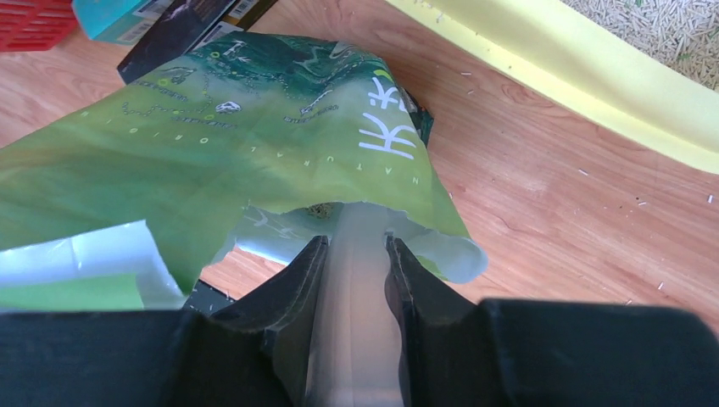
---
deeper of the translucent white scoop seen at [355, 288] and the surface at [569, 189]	the surface at [569, 189]
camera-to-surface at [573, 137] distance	31 centimeters
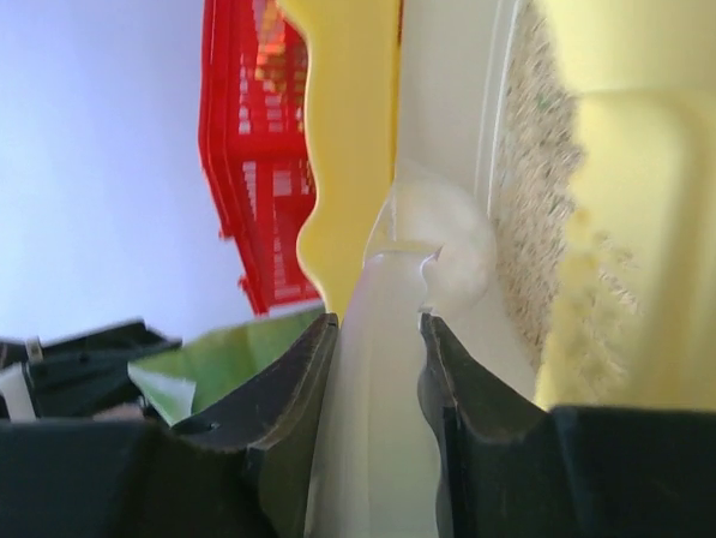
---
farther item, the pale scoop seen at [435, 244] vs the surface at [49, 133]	the surface at [49, 133]
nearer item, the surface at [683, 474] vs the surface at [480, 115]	the surface at [683, 474]
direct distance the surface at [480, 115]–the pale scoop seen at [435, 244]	26 centimeters
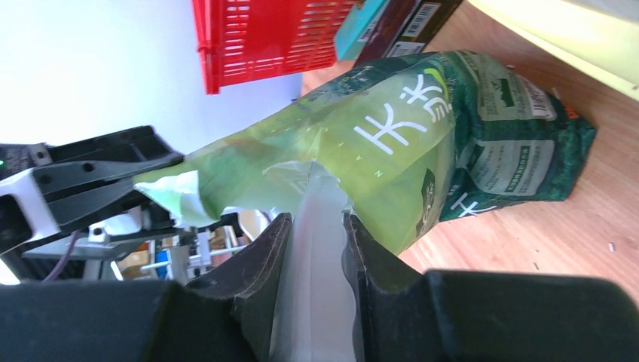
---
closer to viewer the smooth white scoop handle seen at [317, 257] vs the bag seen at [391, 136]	the smooth white scoop handle
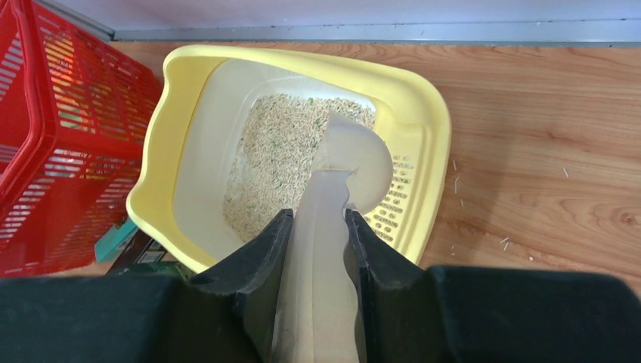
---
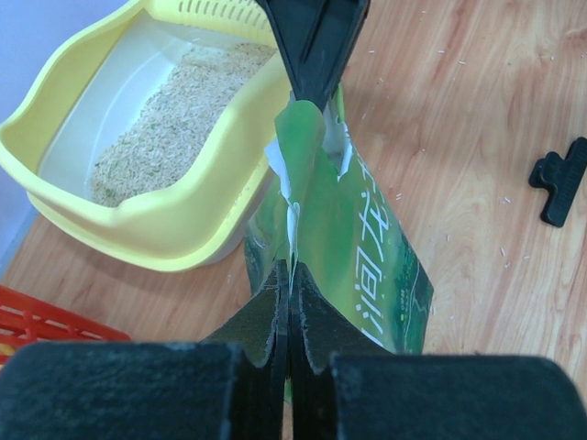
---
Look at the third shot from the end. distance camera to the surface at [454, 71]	21 centimeters
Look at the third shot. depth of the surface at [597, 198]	23 centimeters
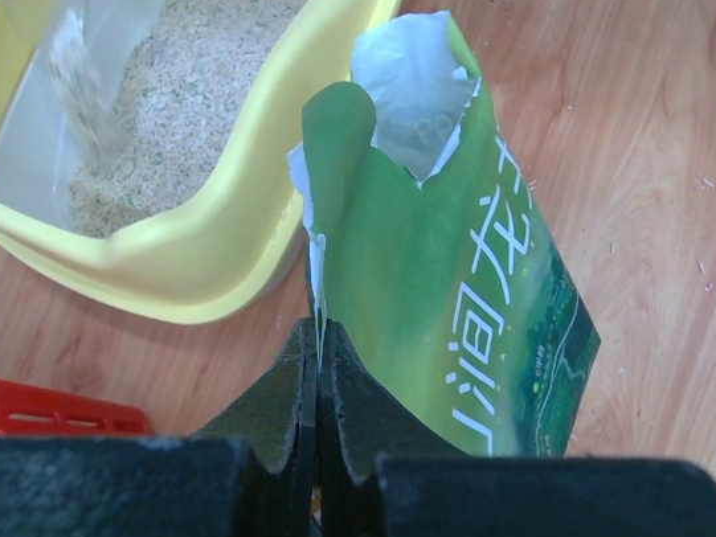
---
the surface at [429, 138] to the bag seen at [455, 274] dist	5 centimeters
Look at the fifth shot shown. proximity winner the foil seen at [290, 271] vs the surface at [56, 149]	the foil seen at [290, 271]
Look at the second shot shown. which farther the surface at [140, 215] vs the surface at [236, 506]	the surface at [140, 215]
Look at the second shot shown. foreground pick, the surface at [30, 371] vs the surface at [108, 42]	the surface at [30, 371]
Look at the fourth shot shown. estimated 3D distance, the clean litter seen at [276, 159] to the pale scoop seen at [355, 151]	31 centimeters
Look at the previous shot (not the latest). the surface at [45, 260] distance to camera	52 centimeters
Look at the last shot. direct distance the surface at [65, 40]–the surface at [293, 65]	26 centimeters
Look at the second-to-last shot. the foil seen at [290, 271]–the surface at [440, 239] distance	32 centimeters
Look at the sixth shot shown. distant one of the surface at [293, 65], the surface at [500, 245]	the surface at [293, 65]
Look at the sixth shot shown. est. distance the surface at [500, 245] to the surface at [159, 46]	40 centimeters
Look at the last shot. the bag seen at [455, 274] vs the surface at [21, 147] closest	the bag seen at [455, 274]
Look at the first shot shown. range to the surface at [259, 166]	17 centimeters
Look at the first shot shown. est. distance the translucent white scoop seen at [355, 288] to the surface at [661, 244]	34 centimeters
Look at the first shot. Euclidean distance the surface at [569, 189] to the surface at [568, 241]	5 centimeters
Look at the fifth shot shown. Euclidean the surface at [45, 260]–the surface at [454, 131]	54 centimeters
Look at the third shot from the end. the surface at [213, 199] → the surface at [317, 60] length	30 centimeters
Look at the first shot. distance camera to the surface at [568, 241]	34 centimeters
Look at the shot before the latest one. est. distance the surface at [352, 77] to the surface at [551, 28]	24 centimeters
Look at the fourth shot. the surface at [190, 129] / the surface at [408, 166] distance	33 centimeters
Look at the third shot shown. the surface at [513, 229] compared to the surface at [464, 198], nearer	the surface at [464, 198]
